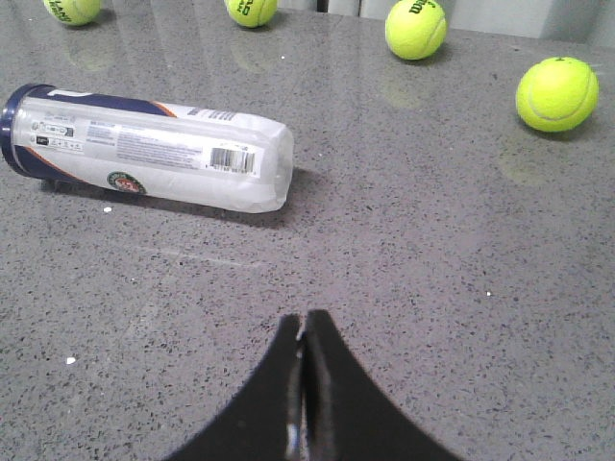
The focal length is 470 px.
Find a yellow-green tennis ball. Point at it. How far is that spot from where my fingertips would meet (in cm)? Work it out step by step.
Where the fingertips would meet: at (316, 349), depth ≈ 11.7 cm
Yellow-green tennis ball: at (558, 88), depth ≈ 40.9 cm
Forward = object depth - fingertip depth = 40.9 - 11.7 = 29.2 cm
Right of the fingertips ≈ 21.5 cm
Down from the fingertips ≈ -14.4 cm
Straight-line distance = sqrt(forward^2 + right^2 + down^2) = sqrt(29.2^2 + 21.5^2 + (-14.4)^2) = 39.0 cm
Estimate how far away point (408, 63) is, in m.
0.55
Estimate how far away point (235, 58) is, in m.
0.56
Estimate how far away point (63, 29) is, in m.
0.62
